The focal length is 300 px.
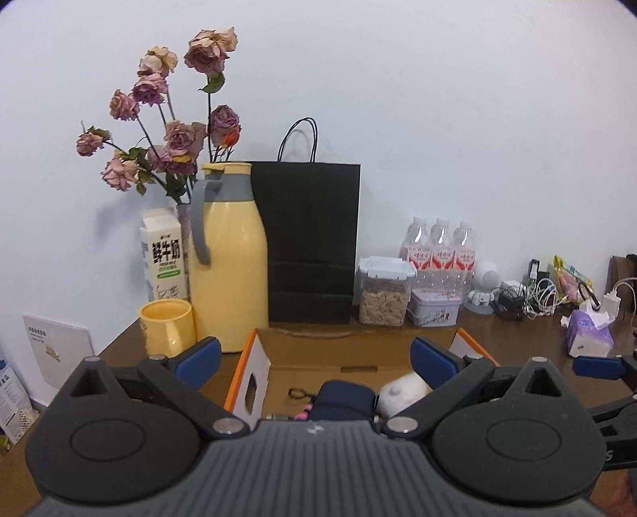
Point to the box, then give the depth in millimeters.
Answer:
(349, 350), 437 millimeters

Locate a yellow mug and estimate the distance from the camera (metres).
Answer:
[167,332], 0.395 metres

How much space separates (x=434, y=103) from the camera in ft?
2.00

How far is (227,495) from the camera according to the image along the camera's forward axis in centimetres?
3.8

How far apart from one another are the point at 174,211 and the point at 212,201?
167 mm

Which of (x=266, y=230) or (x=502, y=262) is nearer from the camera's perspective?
(x=266, y=230)

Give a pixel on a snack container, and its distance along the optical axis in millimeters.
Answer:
(384,290), 587 millimeters

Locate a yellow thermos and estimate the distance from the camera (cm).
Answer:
[227, 258], 43.9 cm

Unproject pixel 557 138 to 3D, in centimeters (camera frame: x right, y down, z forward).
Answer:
(73.7, -38.9, 62.1)

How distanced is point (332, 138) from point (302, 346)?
46.0 cm

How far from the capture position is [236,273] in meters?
0.45

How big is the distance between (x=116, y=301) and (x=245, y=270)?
54.6cm

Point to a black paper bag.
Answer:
(315, 242)

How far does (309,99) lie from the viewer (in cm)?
60.8

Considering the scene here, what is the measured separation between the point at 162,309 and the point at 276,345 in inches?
8.81

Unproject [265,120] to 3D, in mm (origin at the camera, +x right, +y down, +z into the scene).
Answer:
(-116, -334, 619)

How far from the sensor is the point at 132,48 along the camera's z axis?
0.54 metres

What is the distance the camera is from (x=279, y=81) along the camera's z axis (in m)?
0.59

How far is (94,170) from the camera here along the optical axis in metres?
0.63

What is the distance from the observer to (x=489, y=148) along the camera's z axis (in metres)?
0.64

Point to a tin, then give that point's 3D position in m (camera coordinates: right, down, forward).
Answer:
(433,309), at (0.250, 0.093, 0.596)

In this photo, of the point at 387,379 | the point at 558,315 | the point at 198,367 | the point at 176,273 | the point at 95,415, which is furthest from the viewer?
the point at 558,315

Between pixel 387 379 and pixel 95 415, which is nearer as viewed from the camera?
pixel 95 415
